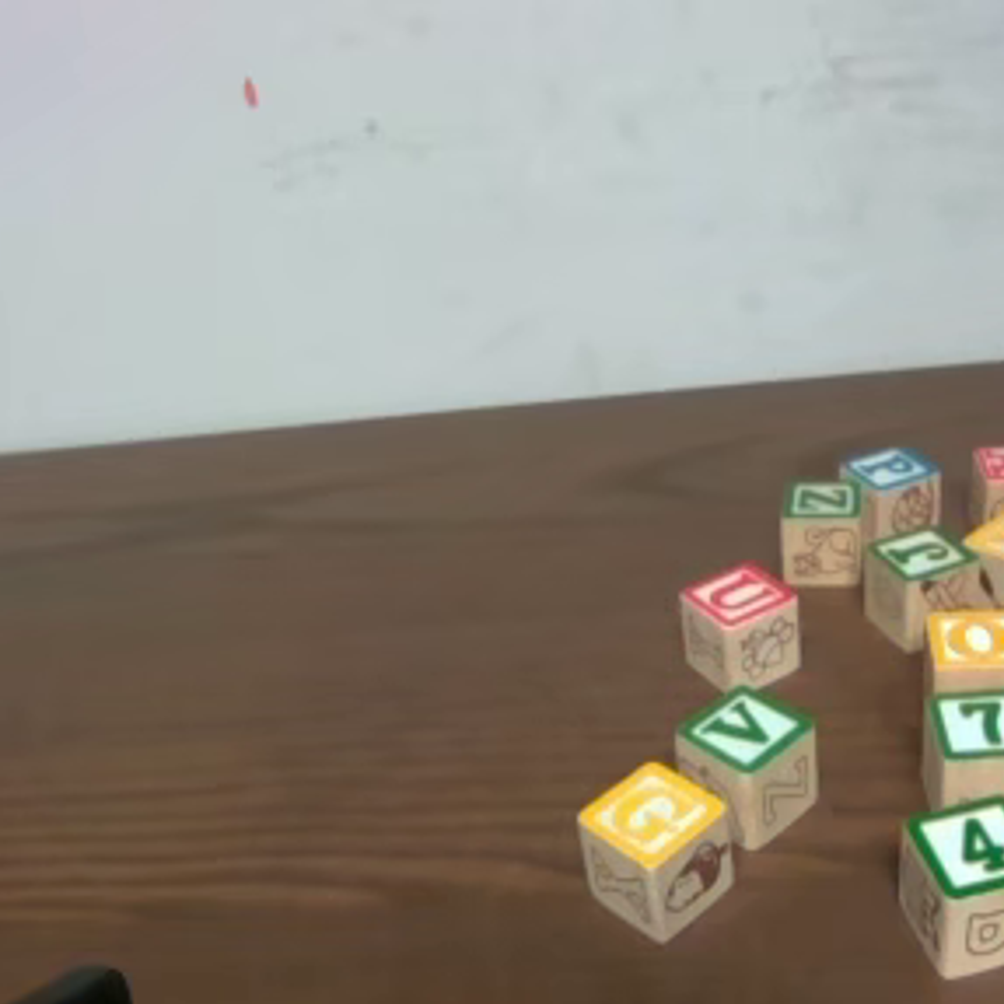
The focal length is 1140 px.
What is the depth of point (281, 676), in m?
0.426
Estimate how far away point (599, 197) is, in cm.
56.0
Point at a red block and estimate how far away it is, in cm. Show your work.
Position in the image: (732, 610)
Edge pixels: (684, 632), (799, 622)
Size in pixels = sqrt((799 - 684)^2 + (632 - 622)^2) = 115 px
True size: about 3.9 cm
Distance from the camera = focal length * true size / size in pixels = 1140 * 3.9 / 115 = 38.7 cm
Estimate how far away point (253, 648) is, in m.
0.444
